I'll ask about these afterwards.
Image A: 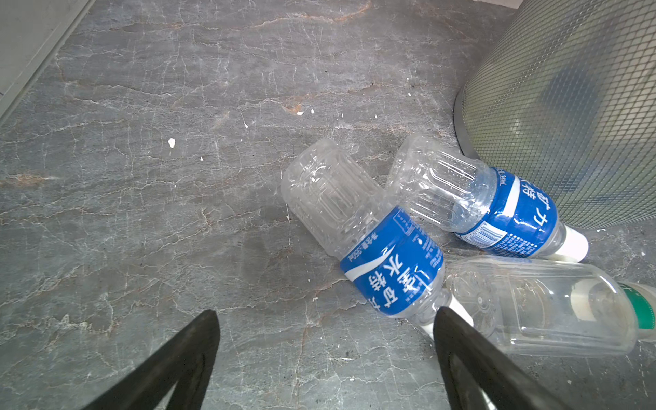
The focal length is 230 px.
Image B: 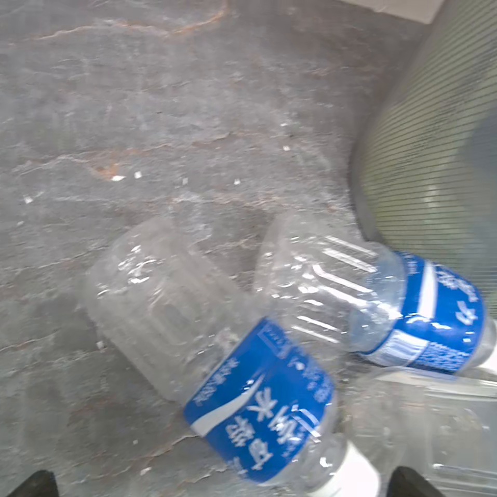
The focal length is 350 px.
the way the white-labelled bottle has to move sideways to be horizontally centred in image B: left.
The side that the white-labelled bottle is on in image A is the right.
